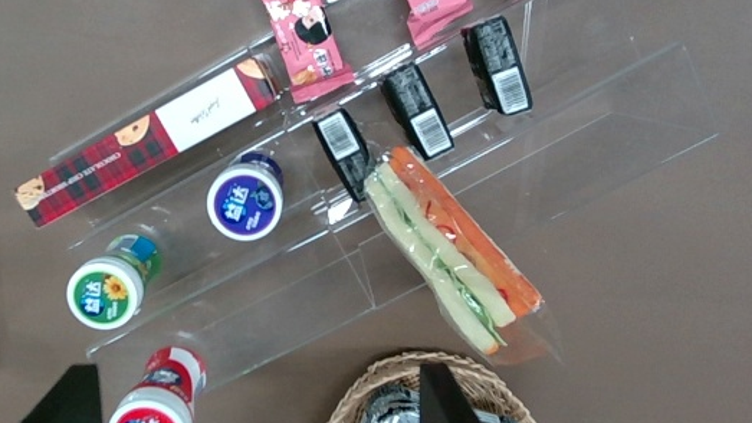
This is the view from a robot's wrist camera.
Operator: The small black packet located at (492, 55): how far above or below the gripper axis, as the wrist camera sees it (centimetres)? A rough figure will do.
Robot: Up 11 centimeters.
Operator: Could you tell me how far to the left or right the small black packet located at (492, 55) is from the fingers (centimetres)? A rough figure will do.
Robot: Right 15 centimeters.
Operator: What advance is still needed to bring the fingertips level with the small black packet located at (492, 55) (centimetres)? A rough figure will do.
Robot: About 27 centimeters.
